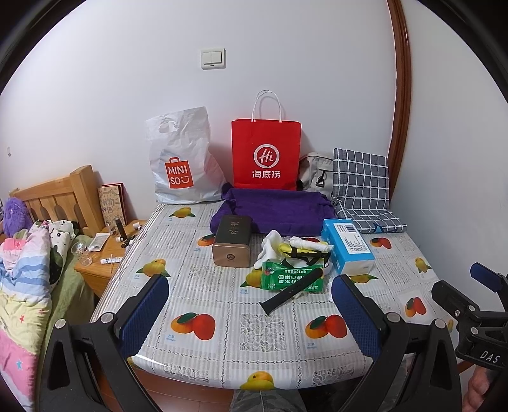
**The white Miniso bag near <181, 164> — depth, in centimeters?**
About 54.6 cm.

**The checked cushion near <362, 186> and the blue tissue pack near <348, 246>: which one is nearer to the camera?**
The blue tissue pack.

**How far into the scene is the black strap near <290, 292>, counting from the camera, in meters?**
About 0.348 m.

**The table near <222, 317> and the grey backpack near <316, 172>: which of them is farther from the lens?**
The grey backpack.

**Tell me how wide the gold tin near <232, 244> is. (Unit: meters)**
About 0.077 m.

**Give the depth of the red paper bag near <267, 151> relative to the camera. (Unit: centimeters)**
About 61.7 cm.

